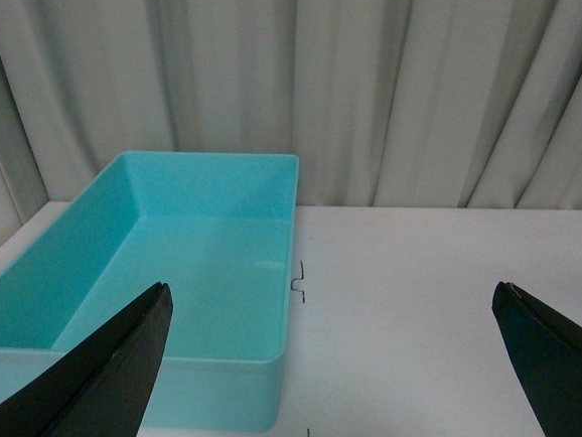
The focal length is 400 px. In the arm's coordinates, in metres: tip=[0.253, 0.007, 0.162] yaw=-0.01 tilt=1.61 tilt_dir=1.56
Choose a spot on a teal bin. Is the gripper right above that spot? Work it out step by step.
Teal bin: pixel (29, 296)
Going straight down, the gripper lands: below the picture
Error right in the picture ≈ -0.243 m
Error up in the picture ≈ 0.203 m
Picture right, in the arm's axes = (cos(yaw), sin(yaw)) = (cos(-0.01), sin(-0.01)) = (1.000, -0.010)
Picture up, in the arm's axes = (-sin(yaw), cos(yaw)) = (0.010, 1.000)
Move = error right * picture right + error up * picture up = -0.243 * (1.000, -0.010) + 0.203 * (0.010, 1.000) = (-0.241, 0.205) m
New position = tip + move = (0.253, 0.007) + (-0.241, 0.205) = (0.012, 0.212) m
Distance to move = sqrt((-0.241)^2 + 0.205^2) = 0.316 m
Lined up (within 0.02 m)? 0.316 >= 0.02, so no
